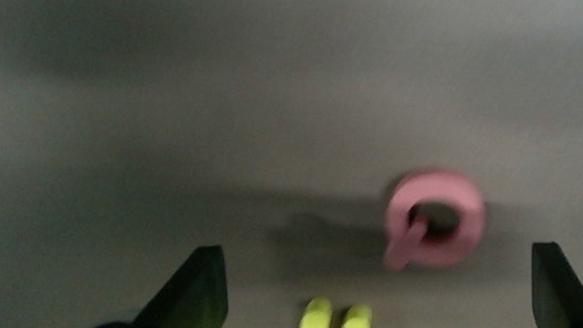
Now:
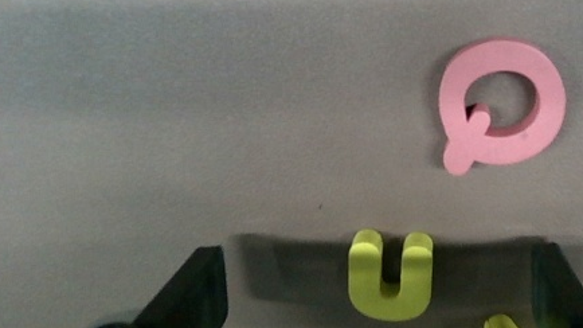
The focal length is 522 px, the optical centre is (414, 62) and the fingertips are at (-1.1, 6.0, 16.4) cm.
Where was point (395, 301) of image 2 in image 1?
out of view
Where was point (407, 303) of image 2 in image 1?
out of view
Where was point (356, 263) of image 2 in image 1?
[307, 327]
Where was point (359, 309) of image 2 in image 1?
out of view
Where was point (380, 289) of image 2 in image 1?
out of view
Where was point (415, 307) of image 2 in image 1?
out of view
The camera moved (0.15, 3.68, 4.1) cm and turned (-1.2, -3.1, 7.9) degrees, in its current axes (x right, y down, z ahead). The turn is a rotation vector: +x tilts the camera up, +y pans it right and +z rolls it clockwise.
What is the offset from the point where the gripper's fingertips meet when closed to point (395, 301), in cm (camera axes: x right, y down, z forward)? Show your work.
In image 1: out of view, so can't triangulate
Estimated depth ~ 14.4 cm
Right of the camera = (x - centre x) * depth / focal length = (395 - 414) * 14.4 / 522 = -0.5 cm
Down from the camera = (y - centre y) * depth / focal length = (301 - 62) * 14.4 / 522 = 6.6 cm
From the fingertips = (right, down, depth) - fingertips = (-0.5, 6.6, 14.4) - (-1.1, 6.0, 16.4) = (0.6, 0.6, -2.0) cm
Between the fingers? yes
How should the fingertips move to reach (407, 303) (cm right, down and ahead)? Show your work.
In image 1: out of view, so can't triangulate
Estimated depth ~ 14.4 cm
Right of the camera = (x - centre x) * depth / focal length = (407 - 414) * 14.4 / 522 = -0.2 cm
Down from the camera = (y - centre y) * depth / focal length = (303 - 62) * 14.4 / 522 = 6.6 cm
From the fingertips = (right, down, depth) - fingertips = (-0.2, 6.6, 14.4) - (-1.1, 6.0, 16.4) = (0.9, 0.6, -2.0) cm
Between the fingers? yes
